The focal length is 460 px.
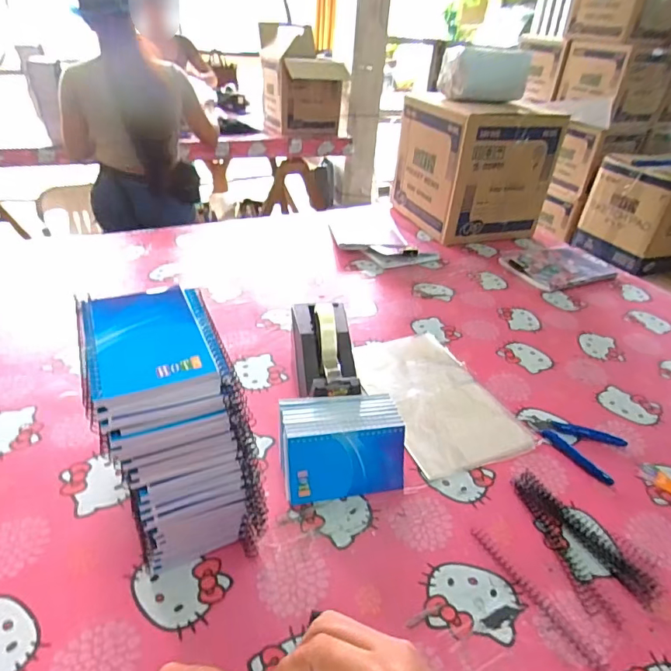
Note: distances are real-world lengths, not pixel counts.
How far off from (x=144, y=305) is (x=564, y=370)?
0.63 meters

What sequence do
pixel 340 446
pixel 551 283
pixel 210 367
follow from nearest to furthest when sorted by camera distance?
1. pixel 210 367
2. pixel 340 446
3. pixel 551 283

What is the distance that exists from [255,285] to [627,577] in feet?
2.35

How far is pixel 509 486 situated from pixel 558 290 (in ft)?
1.85

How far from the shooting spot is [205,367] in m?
0.33

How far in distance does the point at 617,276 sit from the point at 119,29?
1.51 m

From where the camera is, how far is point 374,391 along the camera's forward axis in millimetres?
677

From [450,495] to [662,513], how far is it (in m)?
0.24

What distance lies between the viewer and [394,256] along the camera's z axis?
1023mm

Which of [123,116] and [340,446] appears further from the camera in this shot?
[123,116]

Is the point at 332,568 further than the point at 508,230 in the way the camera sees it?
No

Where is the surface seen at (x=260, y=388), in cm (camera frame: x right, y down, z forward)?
(-10.7, 7.6, 66.3)

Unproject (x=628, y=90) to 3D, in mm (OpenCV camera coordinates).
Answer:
(1179, -986, 1867)

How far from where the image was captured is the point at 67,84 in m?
1.43

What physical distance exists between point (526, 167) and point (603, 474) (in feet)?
2.54

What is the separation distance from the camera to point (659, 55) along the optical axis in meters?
1.85

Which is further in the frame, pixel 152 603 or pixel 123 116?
pixel 123 116

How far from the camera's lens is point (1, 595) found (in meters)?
0.41

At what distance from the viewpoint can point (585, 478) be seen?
55.9cm

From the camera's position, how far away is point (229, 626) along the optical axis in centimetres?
40.8

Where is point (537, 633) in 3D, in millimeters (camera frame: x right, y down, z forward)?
(181, 268, 417)

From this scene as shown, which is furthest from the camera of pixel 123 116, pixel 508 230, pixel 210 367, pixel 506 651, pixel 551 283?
pixel 123 116

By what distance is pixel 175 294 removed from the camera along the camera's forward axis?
410mm
